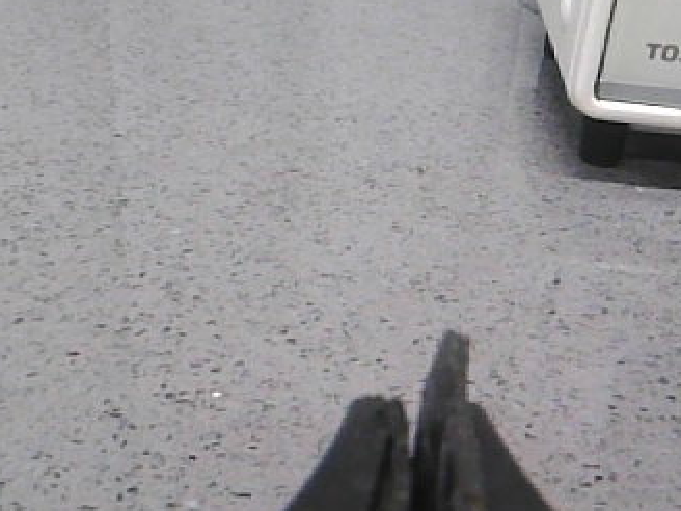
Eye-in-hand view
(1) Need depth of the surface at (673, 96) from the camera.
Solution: 362 mm.
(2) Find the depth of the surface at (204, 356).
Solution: 262 mm.
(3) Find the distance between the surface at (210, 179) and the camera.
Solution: 358 mm.
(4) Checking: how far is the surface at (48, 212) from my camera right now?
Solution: 327 mm.
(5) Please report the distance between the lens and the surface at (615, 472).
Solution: 231 mm.
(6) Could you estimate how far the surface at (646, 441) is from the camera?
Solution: 241 mm.
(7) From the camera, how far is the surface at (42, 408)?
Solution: 241 mm.
